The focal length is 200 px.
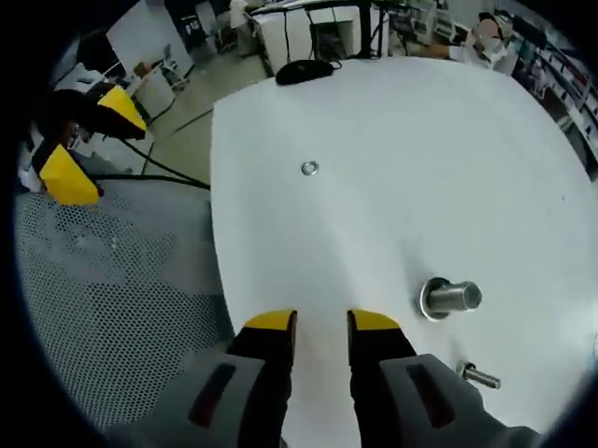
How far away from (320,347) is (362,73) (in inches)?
17.42

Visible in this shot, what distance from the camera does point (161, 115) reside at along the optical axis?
2179mm

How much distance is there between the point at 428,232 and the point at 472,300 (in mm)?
96

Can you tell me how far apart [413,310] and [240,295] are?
0.529ft

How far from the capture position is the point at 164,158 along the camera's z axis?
1579mm

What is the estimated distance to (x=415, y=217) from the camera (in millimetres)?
179

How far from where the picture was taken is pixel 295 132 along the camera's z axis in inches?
9.64

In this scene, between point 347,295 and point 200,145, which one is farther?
point 200,145

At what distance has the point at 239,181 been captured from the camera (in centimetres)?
22.6

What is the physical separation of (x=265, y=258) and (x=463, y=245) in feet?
0.665

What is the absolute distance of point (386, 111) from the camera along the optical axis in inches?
9.53

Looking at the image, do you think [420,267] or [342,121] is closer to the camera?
[420,267]

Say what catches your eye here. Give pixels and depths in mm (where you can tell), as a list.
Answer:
- white table [374,140]: 222 mm
- small bolt [478,376]
- chair [112,299]
- stud [450,298]: 102 mm
- washer [309,169]: 217 mm

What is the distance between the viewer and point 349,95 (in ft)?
0.873

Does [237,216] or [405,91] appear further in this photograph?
[405,91]

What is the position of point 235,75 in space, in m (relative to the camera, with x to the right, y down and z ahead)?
(-1.126, -2.193, 2.117)

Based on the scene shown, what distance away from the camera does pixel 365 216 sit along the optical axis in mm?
187

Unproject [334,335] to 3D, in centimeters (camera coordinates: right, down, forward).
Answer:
(1.9, 9.5, 15.0)
